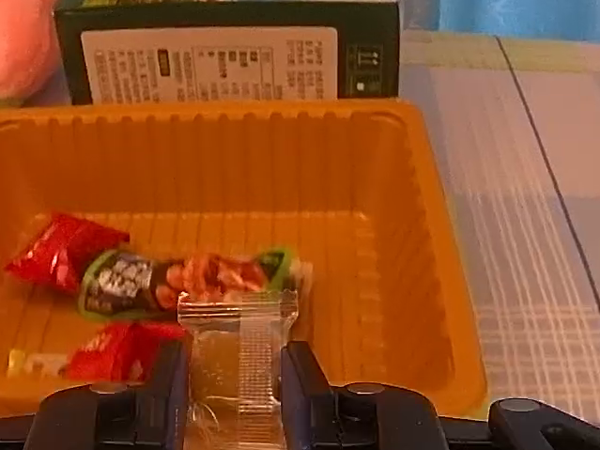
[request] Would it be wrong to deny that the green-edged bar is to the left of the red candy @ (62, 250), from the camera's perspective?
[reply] no
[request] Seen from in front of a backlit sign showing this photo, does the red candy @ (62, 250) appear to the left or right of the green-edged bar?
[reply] left
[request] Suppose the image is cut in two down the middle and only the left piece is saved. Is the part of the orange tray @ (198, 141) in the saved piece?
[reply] yes
